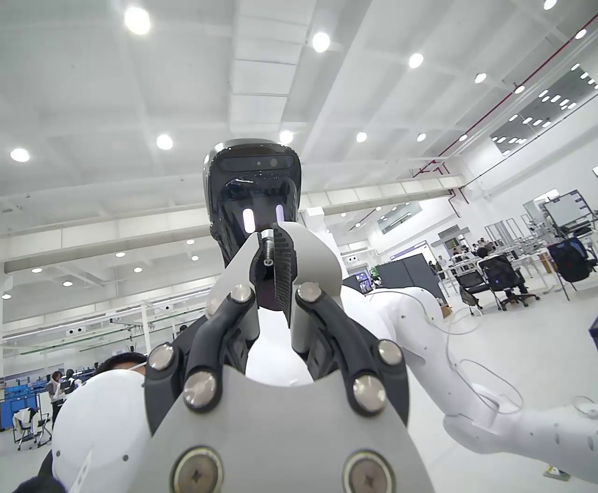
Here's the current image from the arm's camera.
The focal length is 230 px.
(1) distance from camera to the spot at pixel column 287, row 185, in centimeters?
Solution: About 36.0 centimeters.
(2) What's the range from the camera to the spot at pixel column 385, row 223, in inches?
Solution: About 255.7 inches.
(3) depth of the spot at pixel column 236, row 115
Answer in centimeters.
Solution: About 353.1 centimeters.
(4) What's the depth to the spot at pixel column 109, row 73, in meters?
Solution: About 2.614 meters.
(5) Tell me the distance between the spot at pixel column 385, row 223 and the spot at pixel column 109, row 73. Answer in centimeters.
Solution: About 661.0 centimeters.
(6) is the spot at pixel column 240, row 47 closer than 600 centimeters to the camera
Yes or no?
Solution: Yes.
